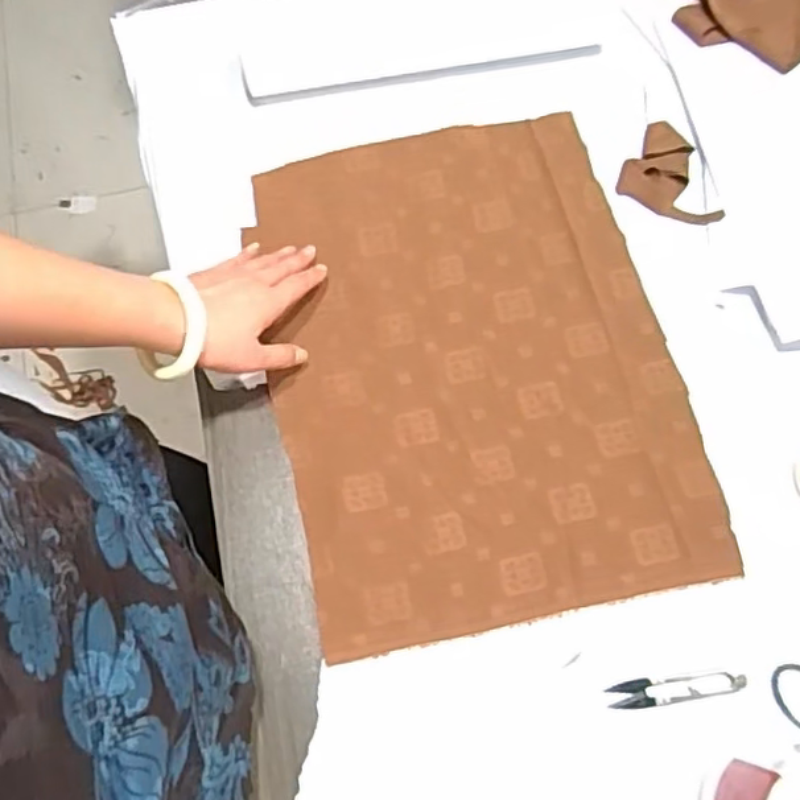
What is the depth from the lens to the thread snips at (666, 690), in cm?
57.6
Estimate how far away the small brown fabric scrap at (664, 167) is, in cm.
72.9
